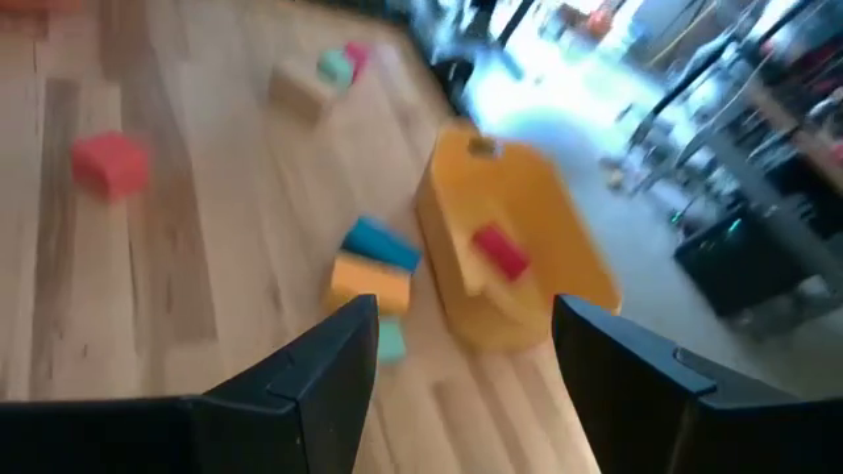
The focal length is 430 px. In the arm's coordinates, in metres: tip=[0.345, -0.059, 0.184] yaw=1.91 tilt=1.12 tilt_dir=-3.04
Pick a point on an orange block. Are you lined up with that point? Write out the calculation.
Orange block: pixel (361, 277)
Spot straight below the gripper: (290, 470)
Error right in the image ≈ 0.019 m
Error up in the image ≈ 0.124 m
Image right, in the arm's axes = (cos(yaw), sin(yaw)) = (cos(1.91), sin(1.91)) = (-0.333, 0.943)
Image up, in the arm's axes = (-sin(yaw), cos(yaw)) = (-0.943, -0.333)
Move = error right × image right + error up × image up = 0.019 × (-0.333, 0.943) + 0.124 × (-0.943, -0.333) = (-0.123, -0.023) m
New position = tip + move = (0.345, -0.059) + (-0.123, -0.023) = (0.222, -0.082) m
Distance to move = √((-0.123)² + (-0.023)²) = 0.125 m
Lined up (within 0.02 m)? 0.125 ≥ 0.02, so no
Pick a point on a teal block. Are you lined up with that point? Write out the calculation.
Teal block: pixel (390, 340)
Spot straight below the gripper: (290, 470)
Error right in the image ≈ 0.050 m
Error up in the image ≈ 0.087 m
Image right, in the arm's axes = (cos(yaw), sin(yaw)) = (cos(1.91), sin(1.91)) = (-0.333, 0.943)
Image up, in the arm's axes = (-sin(yaw), cos(yaw)) = (-0.943, -0.333)
Move = error right × image right + error up × image up = 0.050 × (-0.333, 0.943) + 0.087 × (-0.943, -0.333) = (-0.099, 0.018) m
New position = tip + move = (0.345, -0.059) + (-0.099, 0.018) = (0.246, -0.041) m
Distance to move = √((-0.099)² + 0.018²) = 0.101 m
Lined up (within 0.02 m)? 0.101 ≥ 0.02, so no
